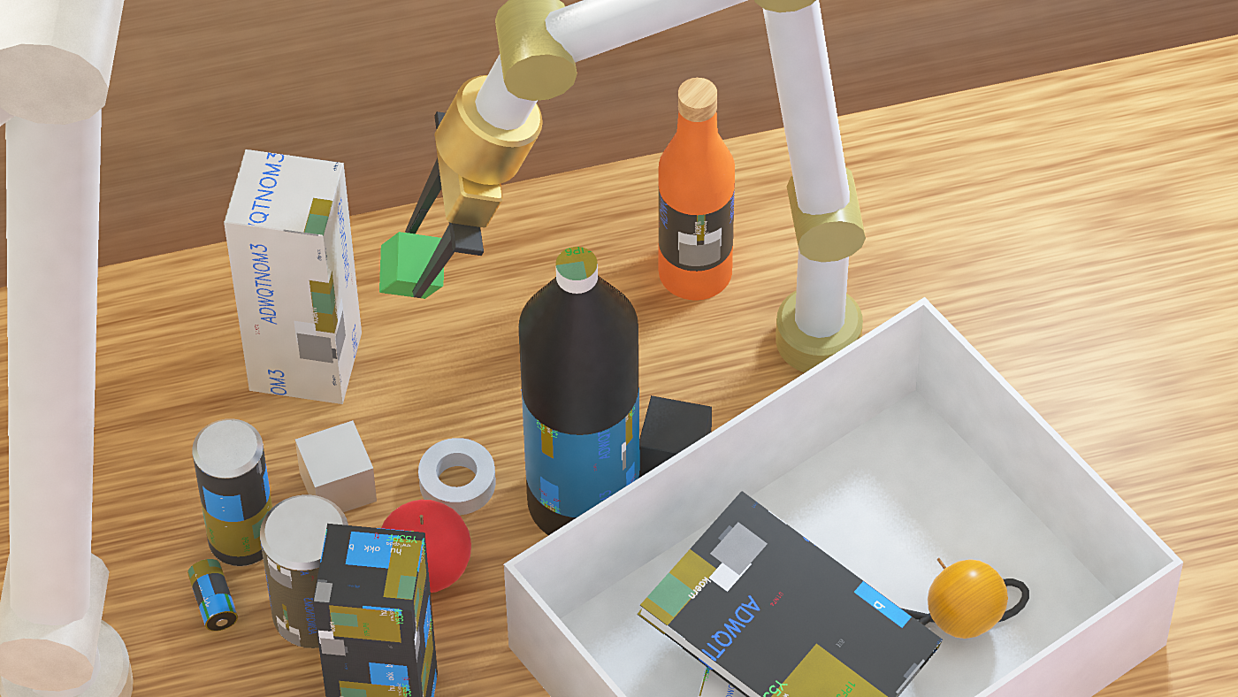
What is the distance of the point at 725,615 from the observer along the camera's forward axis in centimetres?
293.4

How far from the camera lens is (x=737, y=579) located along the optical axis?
9.681 feet

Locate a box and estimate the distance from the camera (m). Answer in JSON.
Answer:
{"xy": [294, 275], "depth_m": 3.016}

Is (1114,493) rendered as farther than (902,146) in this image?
No

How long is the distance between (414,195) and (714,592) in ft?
1.953

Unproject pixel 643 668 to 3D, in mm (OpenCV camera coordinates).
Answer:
(18, 242, 3009)

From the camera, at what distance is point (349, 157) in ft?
10.904

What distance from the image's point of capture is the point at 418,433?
3.136m

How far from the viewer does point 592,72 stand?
3311 millimetres

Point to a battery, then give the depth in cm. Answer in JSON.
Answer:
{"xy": [212, 594], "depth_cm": 302.3}

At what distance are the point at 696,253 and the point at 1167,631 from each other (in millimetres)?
481

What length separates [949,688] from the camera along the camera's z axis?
2.997 metres

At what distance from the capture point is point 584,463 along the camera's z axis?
298.1 cm

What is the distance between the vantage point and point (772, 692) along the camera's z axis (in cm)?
290.8

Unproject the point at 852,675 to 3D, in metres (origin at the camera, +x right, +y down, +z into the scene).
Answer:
(0.172, 0.241, 2.924)

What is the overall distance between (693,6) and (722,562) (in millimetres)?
433

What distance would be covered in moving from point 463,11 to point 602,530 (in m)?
0.481

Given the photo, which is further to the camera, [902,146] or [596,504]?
[902,146]

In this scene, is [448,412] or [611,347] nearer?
[611,347]
